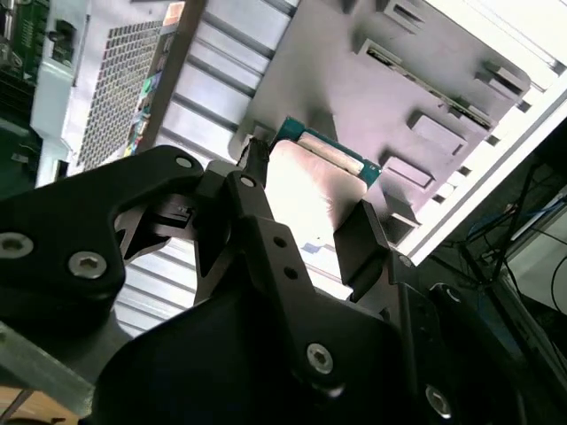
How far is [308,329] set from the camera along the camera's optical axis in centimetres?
6.9

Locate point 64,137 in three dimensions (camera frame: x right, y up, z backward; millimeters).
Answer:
(-119, 39, -189)

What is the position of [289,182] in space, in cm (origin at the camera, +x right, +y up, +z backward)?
(0.3, 1.1, -14.5)

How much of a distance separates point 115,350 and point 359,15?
12.33 inches

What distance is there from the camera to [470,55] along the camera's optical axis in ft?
1.009

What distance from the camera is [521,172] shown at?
1262 mm

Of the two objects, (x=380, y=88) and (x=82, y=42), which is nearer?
(x=82, y=42)

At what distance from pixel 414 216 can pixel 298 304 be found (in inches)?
12.85

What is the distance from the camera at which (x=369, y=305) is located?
0.368 ft

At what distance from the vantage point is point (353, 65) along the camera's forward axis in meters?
0.315

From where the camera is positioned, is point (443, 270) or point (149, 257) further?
point (443, 270)

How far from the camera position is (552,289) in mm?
1387

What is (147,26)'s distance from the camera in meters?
0.230

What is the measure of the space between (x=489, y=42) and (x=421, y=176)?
131mm

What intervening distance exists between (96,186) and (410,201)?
0.357m

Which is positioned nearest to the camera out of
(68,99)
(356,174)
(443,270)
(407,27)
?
(356,174)

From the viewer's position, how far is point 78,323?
0.063 meters

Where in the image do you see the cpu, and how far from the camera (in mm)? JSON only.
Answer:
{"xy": [310, 189], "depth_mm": 147}
